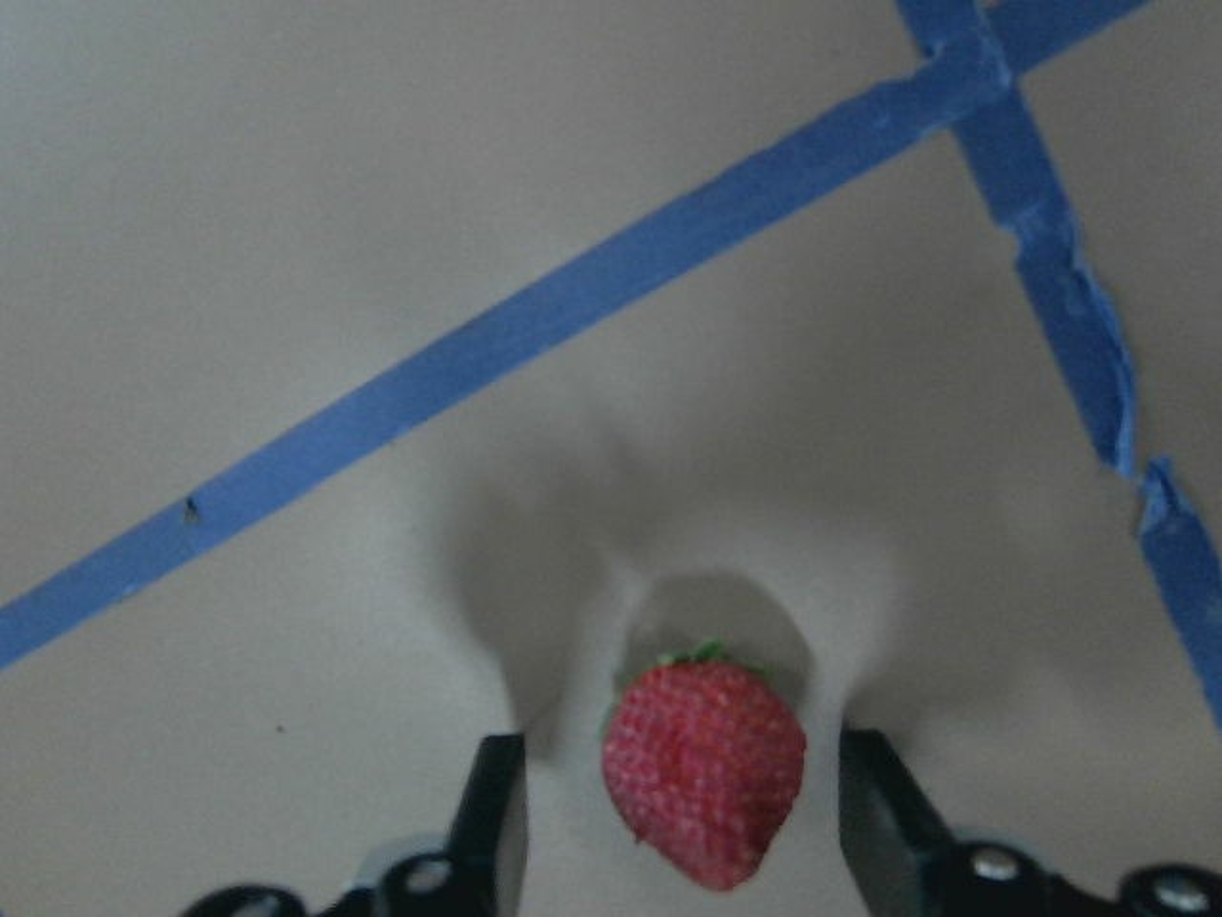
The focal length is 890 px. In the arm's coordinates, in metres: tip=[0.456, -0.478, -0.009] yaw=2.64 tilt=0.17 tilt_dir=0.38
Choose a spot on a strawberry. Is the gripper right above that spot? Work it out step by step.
Strawberry: at (701, 746)
Where the gripper would land: (681, 780)
Error right in the picture ≈ 0.004 m
Error up in the picture ≈ 0.018 m
Picture right, in the arm's axes = (cos(yaw), sin(yaw)) = (cos(2.64), sin(2.64)) = (-0.877, 0.481)
Picture up, in the arm's axes = (-sin(yaw), cos(yaw)) = (-0.481, -0.877)
Move = error right · picture right + error up · picture up = 0.004 · (-0.877, 0.481) + 0.018 · (-0.481, -0.877) = (-0.012, -0.014) m
New position = tip + move = (0.456, -0.478) + (-0.012, -0.014) = (0.444, -0.492) m
Length of the move = √((-0.012)² + (-0.014)²) = 0.018 m
Lined up (within 0.02 m)? 0.018 < 0.02, so yes
